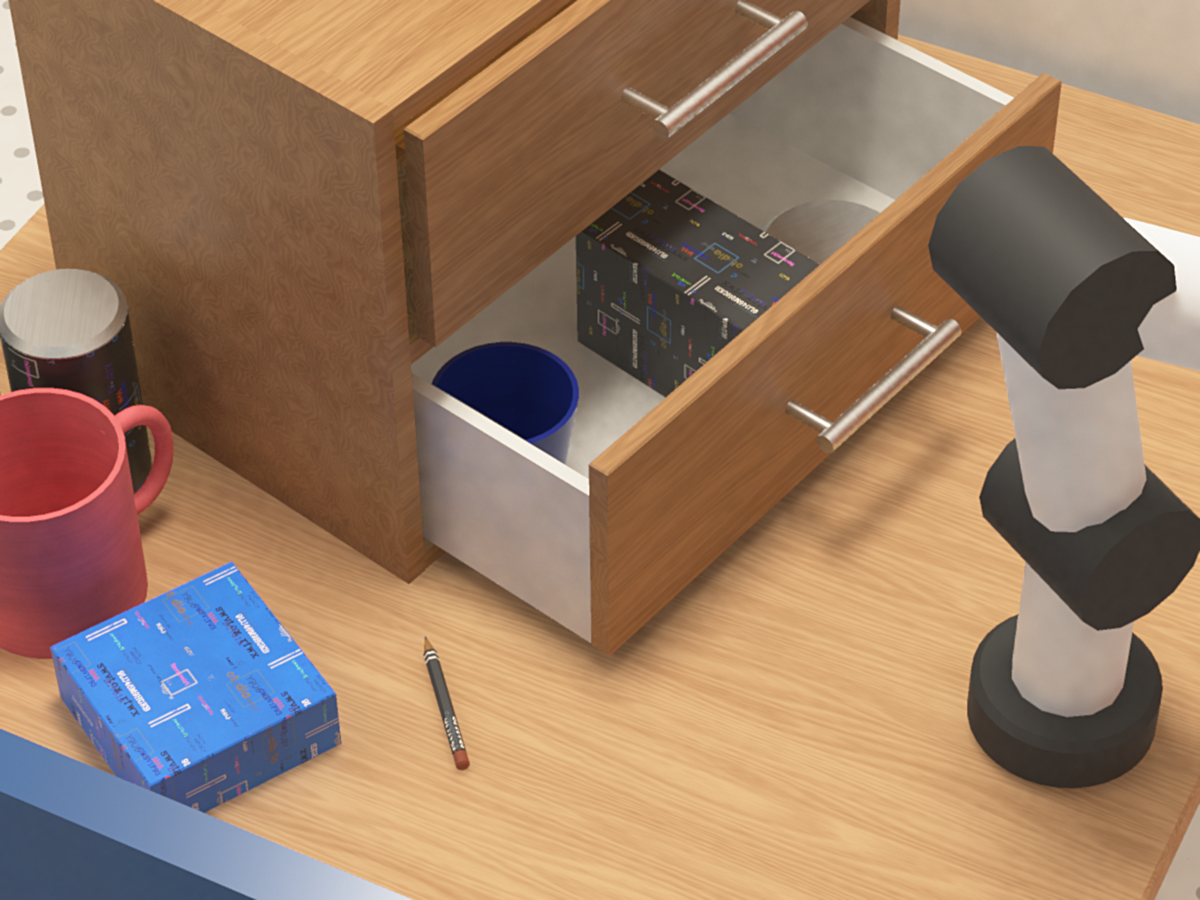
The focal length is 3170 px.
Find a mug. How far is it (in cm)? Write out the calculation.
Position in the image: (82, 541)
Endpoints: (87, 397), (87, 629)
Size in pixels = 629 - 397 = 232 px
Real size ≈ 11.7 cm
Distance = focal length * real size / size in pixels = 3170 * 11.7 / 232 = 159.9 cm
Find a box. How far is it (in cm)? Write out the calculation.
Position in the image: (198, 692)
Endpoints: (95, 745), (297, 645)
Size in pixels = sqrt((297 - 95)^2 + (745 - 645)^2) = 225 px
Real size ≈ 10.9 cm
Distance = focal length * real size / size in pixels = 3170 * 10.9 / 225 = 153.6 cm
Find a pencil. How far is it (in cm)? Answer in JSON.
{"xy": [445, 706], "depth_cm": 157.8}
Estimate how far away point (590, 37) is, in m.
1.510
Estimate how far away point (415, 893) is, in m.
1.507
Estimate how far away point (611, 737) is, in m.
1.572
